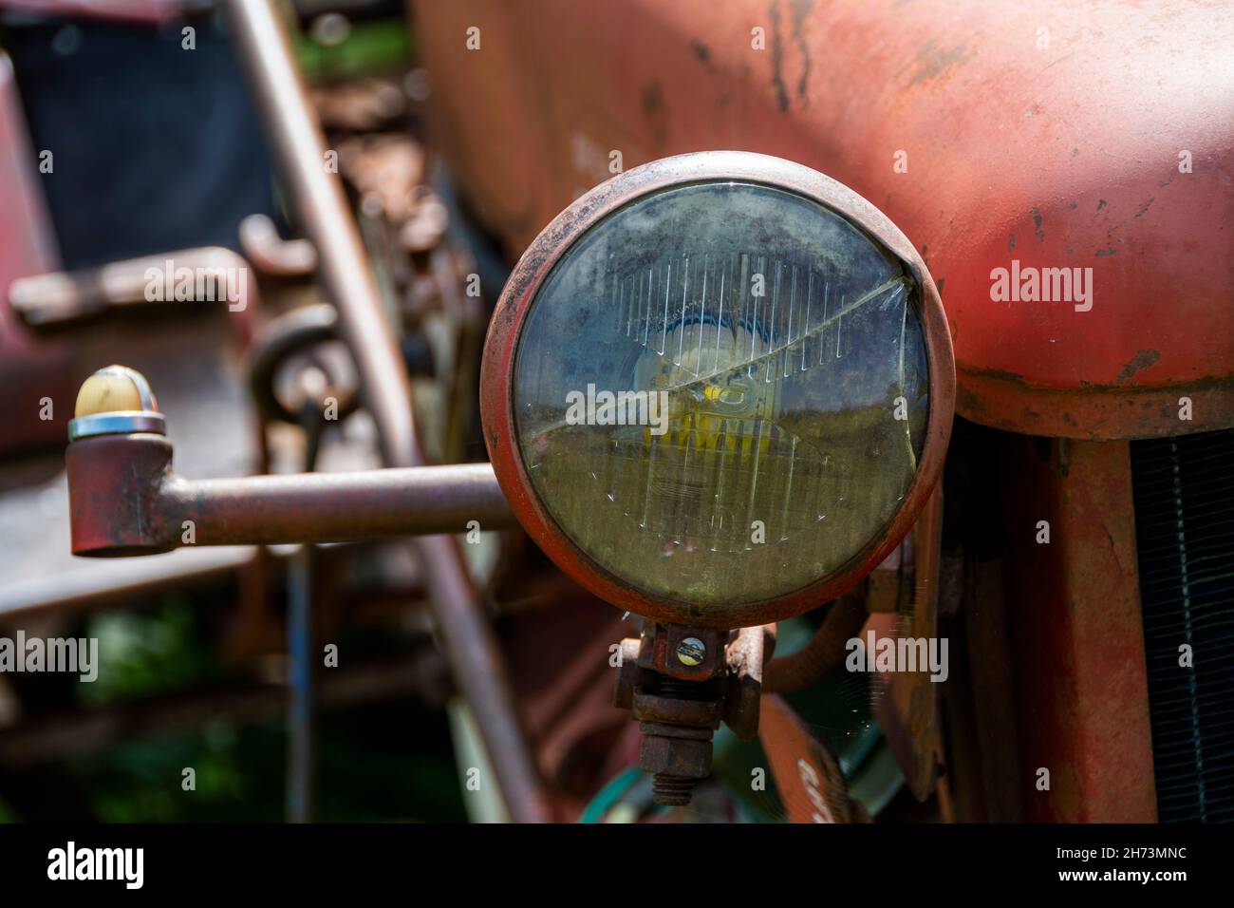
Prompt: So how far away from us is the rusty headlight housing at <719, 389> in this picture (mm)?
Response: 712 mm

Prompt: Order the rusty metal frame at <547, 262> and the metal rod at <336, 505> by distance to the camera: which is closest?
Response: the rusty metal frame

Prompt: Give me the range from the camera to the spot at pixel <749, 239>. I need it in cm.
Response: 71.8 cm

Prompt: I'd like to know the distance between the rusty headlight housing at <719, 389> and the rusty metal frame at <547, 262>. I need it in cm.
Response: 7.9 cm

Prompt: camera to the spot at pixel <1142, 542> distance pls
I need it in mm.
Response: 821 mm

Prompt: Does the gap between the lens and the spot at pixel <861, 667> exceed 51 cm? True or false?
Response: true

